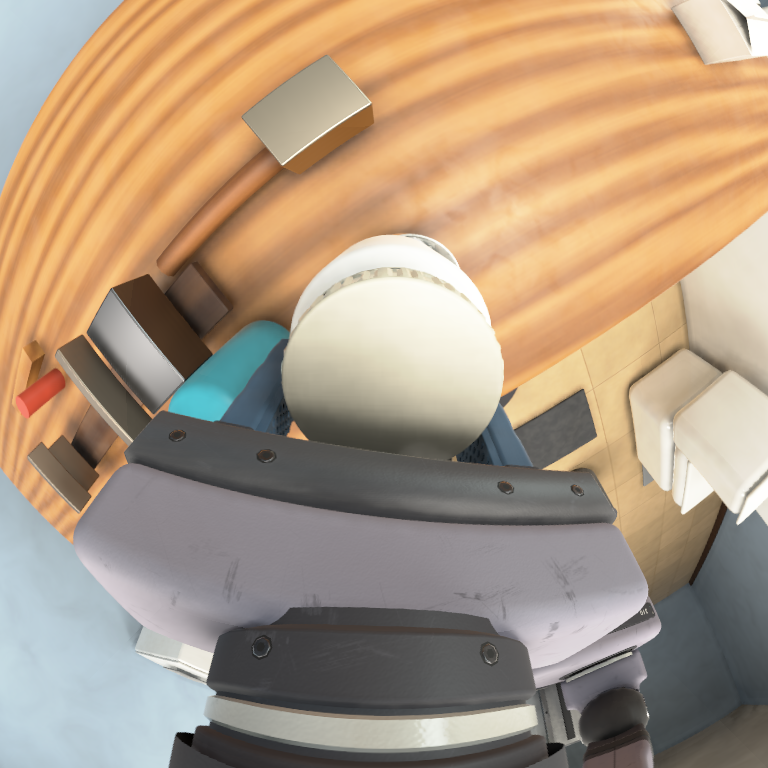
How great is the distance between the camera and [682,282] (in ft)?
3.384

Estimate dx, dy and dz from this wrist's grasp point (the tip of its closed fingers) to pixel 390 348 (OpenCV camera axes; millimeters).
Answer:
(4, 16, -117)

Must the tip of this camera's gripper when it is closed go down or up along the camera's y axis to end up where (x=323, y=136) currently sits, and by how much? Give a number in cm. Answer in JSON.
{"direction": "up", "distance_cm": 13.8}

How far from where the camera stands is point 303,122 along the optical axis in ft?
0.539

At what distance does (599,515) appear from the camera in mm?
69

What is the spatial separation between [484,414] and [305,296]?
0.241ft

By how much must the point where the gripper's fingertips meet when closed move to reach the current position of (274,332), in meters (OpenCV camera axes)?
(-0.095, -0.020, 0.071)

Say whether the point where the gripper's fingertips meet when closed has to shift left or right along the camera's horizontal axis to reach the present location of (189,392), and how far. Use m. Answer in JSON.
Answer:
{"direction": "left", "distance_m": 0.119}

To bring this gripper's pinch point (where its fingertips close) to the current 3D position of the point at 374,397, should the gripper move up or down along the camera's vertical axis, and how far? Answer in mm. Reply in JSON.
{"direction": "down", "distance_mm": 29}

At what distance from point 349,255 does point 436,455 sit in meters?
0.075

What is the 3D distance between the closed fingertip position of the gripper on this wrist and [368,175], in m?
0.152

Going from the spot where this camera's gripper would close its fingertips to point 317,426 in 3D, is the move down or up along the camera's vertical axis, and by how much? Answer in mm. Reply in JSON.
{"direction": "down", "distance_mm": 39}

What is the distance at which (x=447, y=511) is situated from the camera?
2.61 inches

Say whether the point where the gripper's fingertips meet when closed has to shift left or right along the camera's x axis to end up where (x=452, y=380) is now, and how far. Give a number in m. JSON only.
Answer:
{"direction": "right", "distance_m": 0.022}

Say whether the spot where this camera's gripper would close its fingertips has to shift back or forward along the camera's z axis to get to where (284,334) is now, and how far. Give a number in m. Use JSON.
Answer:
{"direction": "forward", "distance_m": 0.081}

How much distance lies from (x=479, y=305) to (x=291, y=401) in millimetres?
72

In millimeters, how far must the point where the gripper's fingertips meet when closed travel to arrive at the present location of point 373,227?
119

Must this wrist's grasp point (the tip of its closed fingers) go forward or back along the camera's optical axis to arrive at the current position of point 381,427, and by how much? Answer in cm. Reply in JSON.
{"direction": "back", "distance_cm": 10.4}

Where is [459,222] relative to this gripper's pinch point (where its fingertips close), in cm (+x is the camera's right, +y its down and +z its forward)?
(6.7, -11.4, 4.7)

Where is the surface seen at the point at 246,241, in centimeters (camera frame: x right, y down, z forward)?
(-12.5, -12.9, 26.0)
